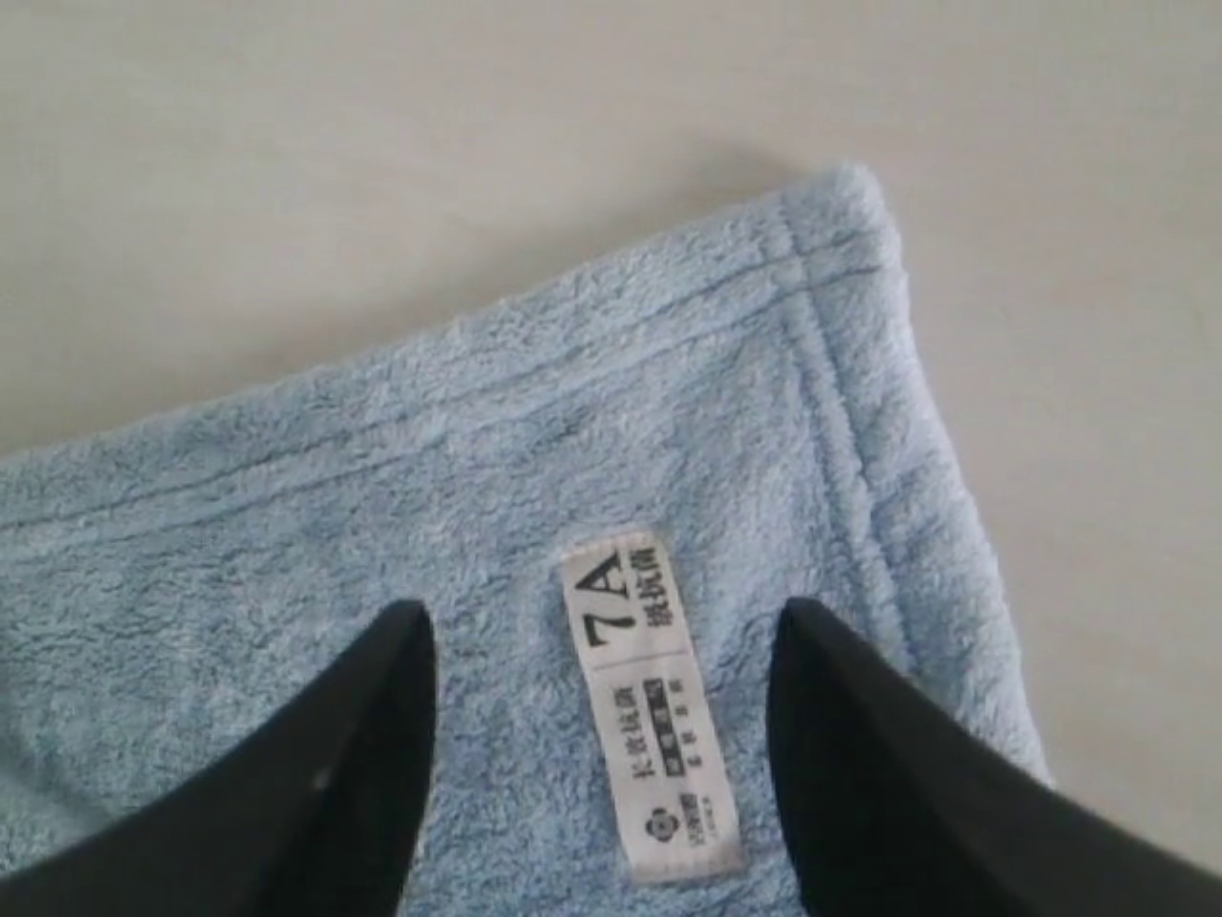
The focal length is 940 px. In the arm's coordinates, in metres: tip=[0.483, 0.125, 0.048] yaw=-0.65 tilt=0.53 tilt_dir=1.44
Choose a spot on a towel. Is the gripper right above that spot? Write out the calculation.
Towel: pixel (384, 497)
Going straight down, the gripper lands at: (667, 632)
Offset right in the picture ~ -0.053 m
Offset up in the picture ~ 0.022 m
Picture right, in the arm's axes = (cos(yaw), sin(yaw)) = (cos(-0.65), sin(-0.65)) = (0.796, -0.605)
Picture up, in the arm's axes = (-sin(yaw), cos(yaw)) = (0.605, 0.796)
Move = offset right * picture right + offset up * picture up = -0.053 * (0.796, -0.605) + 0.022 * (0.605, 0.796) = (-0.029, 0.050) m
New position = tip + move = (0.483, 0.125) + (-0.029, 0.050) = (0.454, 0.175) m
Length of the move = sqrt((-0.029)**2 + 0.050**2) = 0.058 m
Lined up (within 0.02 m)? 0.058 >= 0.02, so no
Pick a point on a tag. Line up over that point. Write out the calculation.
Tag: pixel (653, 698)
Going straight down, the gripper lands at: (667, 632)
Offset right in the picture ~ -0.002 m
Offset up in the picture ~ -0.010 m
Picture right, in the arm's axes = (cos(yaw), sin(yaw)) = (cos(-0.65), sin(-0.65)) = (0.796, -0.605)
Picture up, in the arm's axes = (-sin(yaw), cos(yaw)) = (0.605, 0.796)
Move = offset right * picture right + offset up * picture up = -0.002 * (0.796, -0.605) + (-0.010) * (0.605, 0.796) = (-0.008, -0.007) m
New position = tip + move = (0.483, 0.125) + (-0.008, -0.007) = (0.475, 0.118) m
Length of the move = sqrt((-0.008)**2 + (-0.007)**2) = 0.011 m
Lined up to begin with (within 0.02 m)? 0.011 < 0.02, so yes
